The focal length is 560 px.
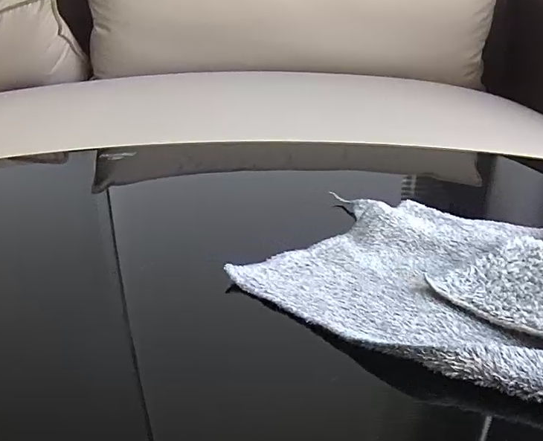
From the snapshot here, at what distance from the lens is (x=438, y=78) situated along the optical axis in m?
1.22

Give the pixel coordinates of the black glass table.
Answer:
(119, 348)

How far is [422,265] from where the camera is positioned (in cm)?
31.6

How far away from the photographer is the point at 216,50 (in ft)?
3.89

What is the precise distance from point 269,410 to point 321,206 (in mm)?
220

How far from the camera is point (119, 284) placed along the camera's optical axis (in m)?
0.32

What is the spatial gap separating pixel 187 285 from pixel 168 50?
0.99m

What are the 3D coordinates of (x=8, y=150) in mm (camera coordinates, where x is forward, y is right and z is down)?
(684, -348, -108)

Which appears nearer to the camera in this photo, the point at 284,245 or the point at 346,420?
the point at 346,420

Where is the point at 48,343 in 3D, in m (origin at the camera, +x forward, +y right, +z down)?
(0.266, -0.116, 0.058)

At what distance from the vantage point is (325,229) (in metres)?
0.38

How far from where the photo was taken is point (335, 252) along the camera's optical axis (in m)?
0.34

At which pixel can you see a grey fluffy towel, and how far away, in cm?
(498,303), 27.4 cm

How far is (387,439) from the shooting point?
20.2 centimetres

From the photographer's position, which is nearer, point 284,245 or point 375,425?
point 375,425

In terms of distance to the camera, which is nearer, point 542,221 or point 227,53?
point 542,221

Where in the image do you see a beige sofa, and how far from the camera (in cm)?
(268, 88), 97.4 cm

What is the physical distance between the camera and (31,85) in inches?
45.99

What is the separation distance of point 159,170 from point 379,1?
85.3 centimetres

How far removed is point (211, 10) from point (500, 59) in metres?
0.71
